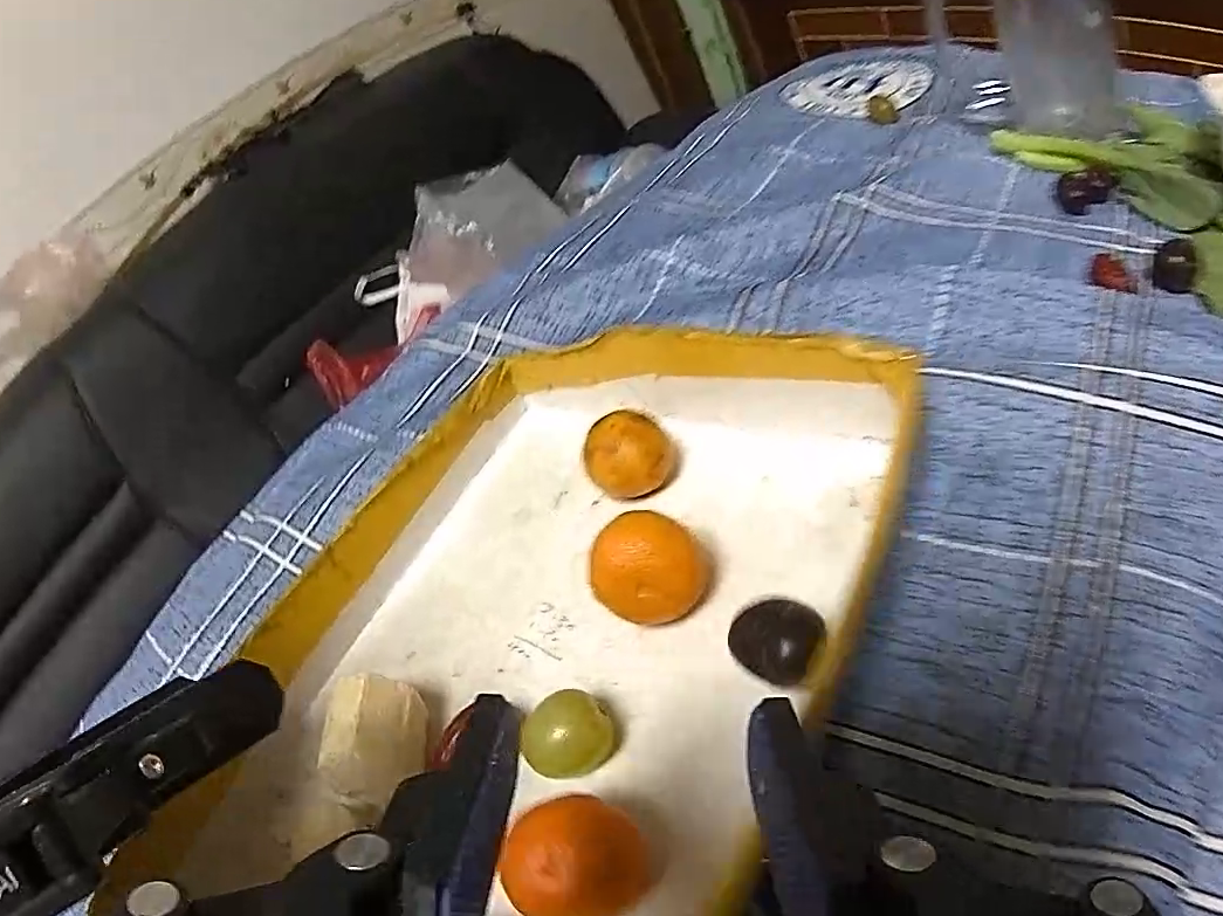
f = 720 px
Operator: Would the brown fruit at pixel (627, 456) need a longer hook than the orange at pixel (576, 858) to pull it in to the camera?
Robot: yes
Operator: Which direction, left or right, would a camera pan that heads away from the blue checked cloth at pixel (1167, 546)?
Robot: left
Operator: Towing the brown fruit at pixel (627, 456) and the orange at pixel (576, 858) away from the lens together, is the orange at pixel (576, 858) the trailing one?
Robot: yes
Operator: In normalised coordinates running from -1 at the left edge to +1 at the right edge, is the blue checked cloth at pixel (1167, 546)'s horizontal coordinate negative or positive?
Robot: positive
